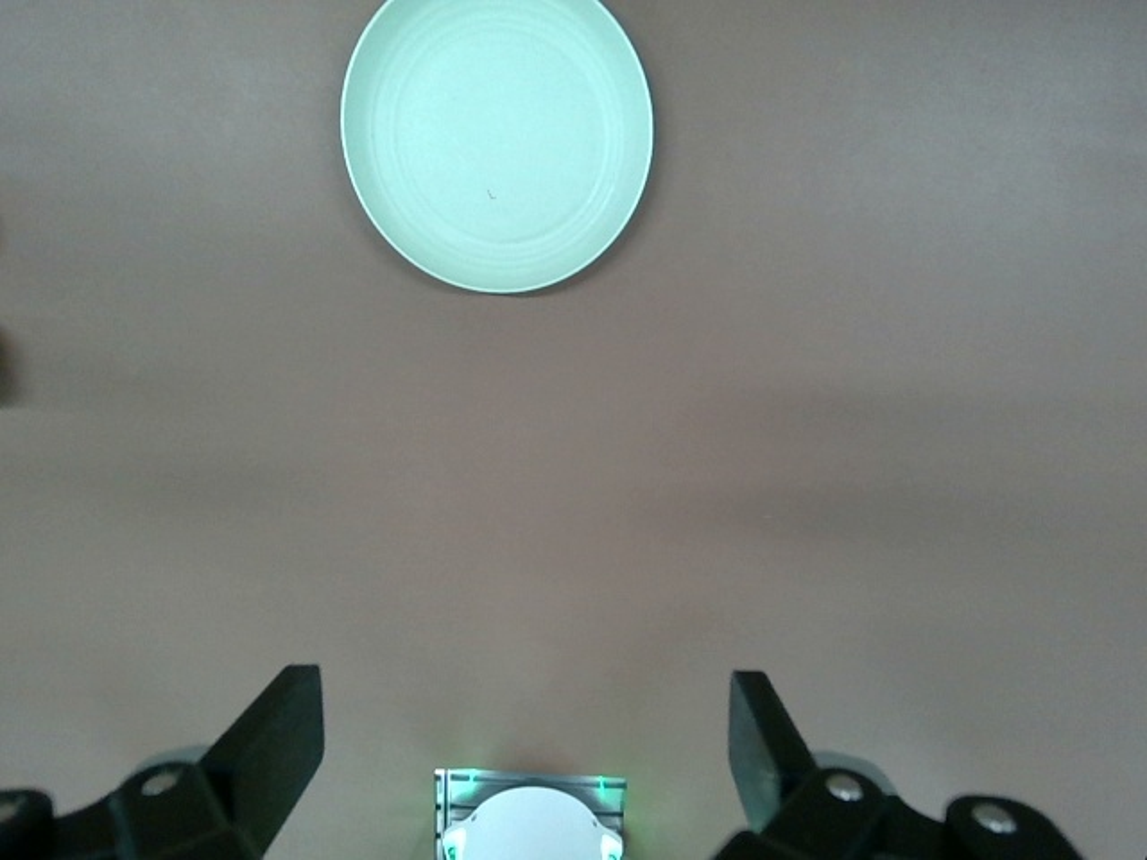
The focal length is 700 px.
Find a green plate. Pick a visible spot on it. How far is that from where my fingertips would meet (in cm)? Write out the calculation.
Where the fingertips would meet: at (532, 685), depth: about 16.4 cm
Green plate: at (499, 115), depth: about 51.7 cm
Ahead = object depth - fingertip depth = 51.7 - 16.4 = 35.3 cm
Right of the fingertips: about -4.8 cm
Down from the fingertips: about -29.8 cm
Straight-line distance = sqrt(ahead^2 + right^2 + down^2) = sqrt(35.3^2 + (-4.8)^2 + (-29.8)^2) = 46.4 cm
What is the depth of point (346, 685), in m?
0.671
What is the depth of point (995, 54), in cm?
50.8
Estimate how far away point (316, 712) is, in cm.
14.7
